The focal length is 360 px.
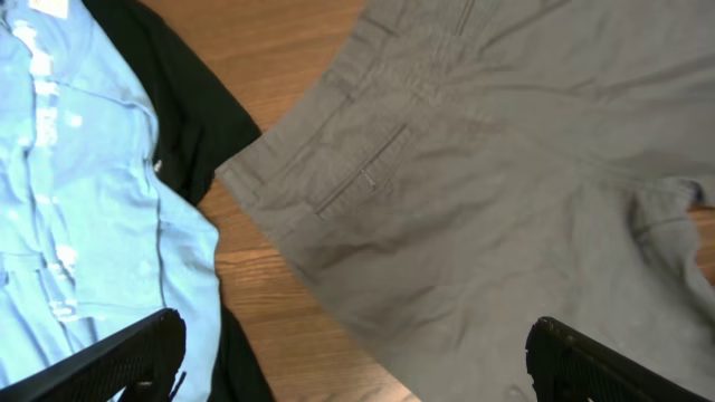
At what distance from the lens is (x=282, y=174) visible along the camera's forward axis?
38.8cm

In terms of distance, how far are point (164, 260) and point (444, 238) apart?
11.26 inches

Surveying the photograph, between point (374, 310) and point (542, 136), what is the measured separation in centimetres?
24.8

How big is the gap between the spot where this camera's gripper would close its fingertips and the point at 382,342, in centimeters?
30.2

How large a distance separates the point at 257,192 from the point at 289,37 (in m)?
0.172

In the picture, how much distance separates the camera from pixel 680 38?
362mm

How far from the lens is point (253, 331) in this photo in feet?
1.263

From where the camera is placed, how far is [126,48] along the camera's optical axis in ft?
1.270

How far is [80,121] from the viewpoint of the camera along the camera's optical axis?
1.224 feet

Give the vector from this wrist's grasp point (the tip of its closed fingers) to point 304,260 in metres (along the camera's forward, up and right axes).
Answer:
(0.288, -0.028, -0.056)

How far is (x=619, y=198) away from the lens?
14.24 inches

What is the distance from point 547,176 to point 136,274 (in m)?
0.428

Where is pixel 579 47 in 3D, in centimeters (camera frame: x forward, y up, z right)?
(37.0, 15.9, 22.7)

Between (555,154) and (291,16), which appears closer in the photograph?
(555,154)

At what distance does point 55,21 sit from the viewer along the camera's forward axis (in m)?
0.385

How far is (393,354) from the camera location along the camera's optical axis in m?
0.373

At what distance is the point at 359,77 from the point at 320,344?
0.934 ft

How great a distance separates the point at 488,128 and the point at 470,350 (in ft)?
0.739

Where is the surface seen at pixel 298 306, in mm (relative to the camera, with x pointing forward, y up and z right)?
(382, -110, -63)

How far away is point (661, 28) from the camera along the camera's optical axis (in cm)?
36.4

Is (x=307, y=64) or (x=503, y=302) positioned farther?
(x=307, y=64)

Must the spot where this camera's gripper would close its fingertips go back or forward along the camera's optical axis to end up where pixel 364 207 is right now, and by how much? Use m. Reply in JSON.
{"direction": "forward", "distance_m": 0.285}

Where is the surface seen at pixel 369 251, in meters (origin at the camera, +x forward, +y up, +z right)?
(0.378, -0.052, 0.011)

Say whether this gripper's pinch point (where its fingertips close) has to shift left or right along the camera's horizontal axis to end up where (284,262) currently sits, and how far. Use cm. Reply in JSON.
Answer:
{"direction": "left", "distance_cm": 7.8}
